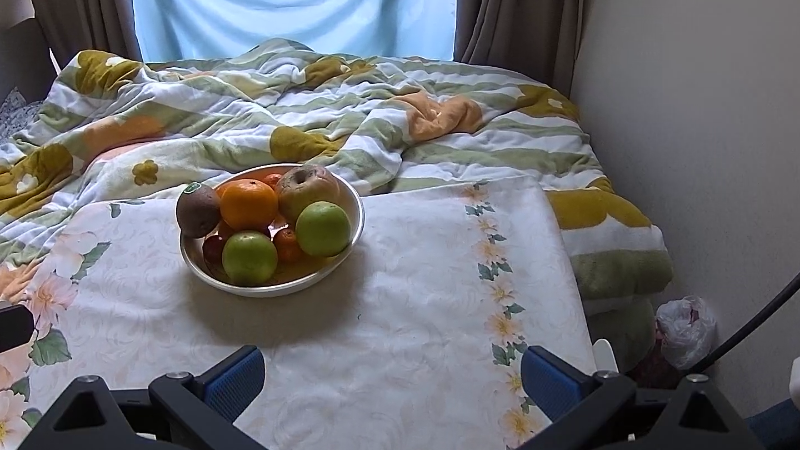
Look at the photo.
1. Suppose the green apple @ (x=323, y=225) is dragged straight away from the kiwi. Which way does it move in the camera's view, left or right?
Right.
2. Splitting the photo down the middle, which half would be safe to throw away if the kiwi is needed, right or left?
Right.
